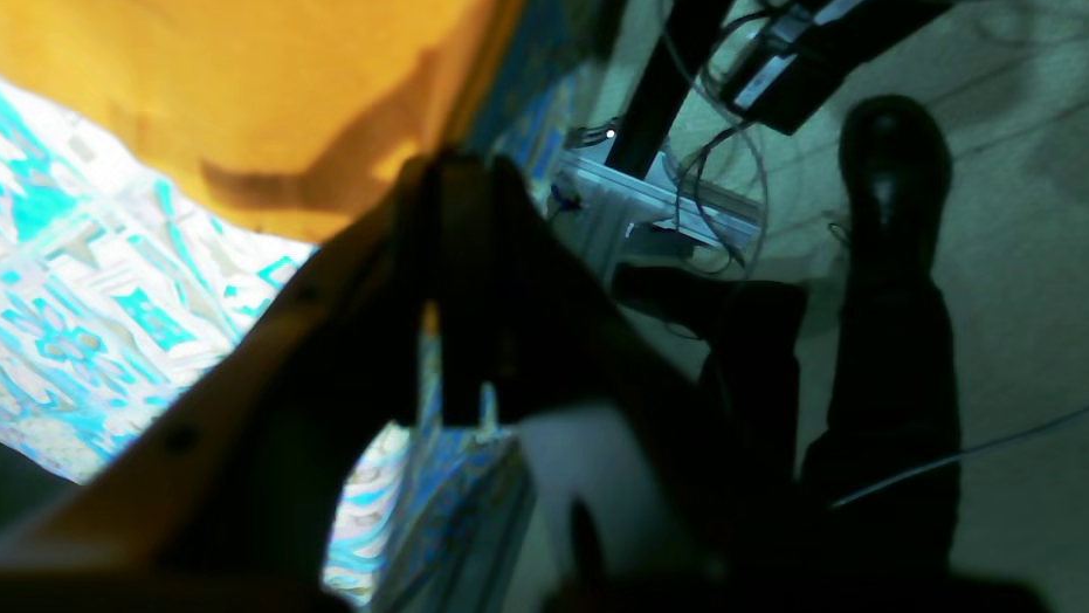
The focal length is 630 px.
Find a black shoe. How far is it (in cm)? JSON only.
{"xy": [896, 155], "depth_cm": 74.8}
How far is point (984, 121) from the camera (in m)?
0.760
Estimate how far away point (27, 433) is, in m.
0.454
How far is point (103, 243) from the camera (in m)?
0.207
